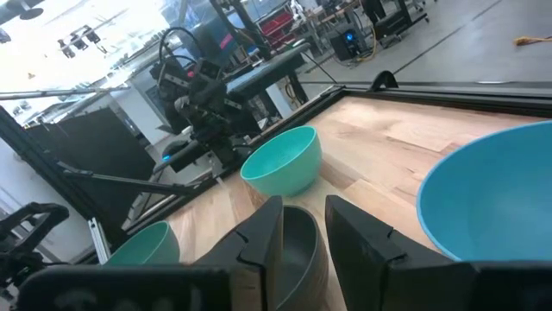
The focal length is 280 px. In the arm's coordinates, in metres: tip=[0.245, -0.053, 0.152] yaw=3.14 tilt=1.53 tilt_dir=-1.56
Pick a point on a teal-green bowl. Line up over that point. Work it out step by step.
Teal-green bowl: pixel (280, 168)
Spot straight below the gripper: below the image
Gap right in the image ≈ -0.059 m
Gap up in the image ≈ 0.280 m
Image right, in the arm's axes = (cos(yaw), sin(yaw)) = (cos(3.14), sin(3.14)) = (-1.000, 0.002)
Image up, in the arm's axes = (-sin(yaw), cos(yaw)) = (-0.002, -1.000)
Move = gap right × image right + gap up × image up = -0.059 × (-1.000, 0.002) + 0.280 × (-0.002, -1.000) = (0.058, -0.280) m
Target = tip + move = (0.245, -0.053) + (0.058, -0.280) = (0.303, -0.333) m
Distance to move = √(0.058² + (-0.280)²) = 0.286 m
Lined up before the move (within 0.02 m)? 0.286 ≥ 0.02, so no
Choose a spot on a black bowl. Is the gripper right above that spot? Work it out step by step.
Black bowl: pixel (302, 279)
Spot straight below the gripper: below the image
Gap right in the image ≈ -0.045 m
Gap up in the image ≈ 0.072 m
Image right, in the arm's axes = (cos(yaw), sin(yaw)) = (cos(3.14), sin(3.14)) = (-1.000, 0.002)
Image up, in the arm's axes = (-sin(yaw), cos(yaw)) = (-0.002, -1.000)
Move = gap right × image right + gap up × image up = -0.045 × (-1.000, 0.002) + 0.072 × (-0.002, -1.000) = (0.045, -0.072) m
Target = tip + move = (0.245, -0.053) + (0.045, -0.072) = (0.290, -0.125) m
Distance to move = √(0.045² + (-0.072)²) = 0.085 m
Lined up (within 0.02 m)? 0.085 ≥ 0.02, so no
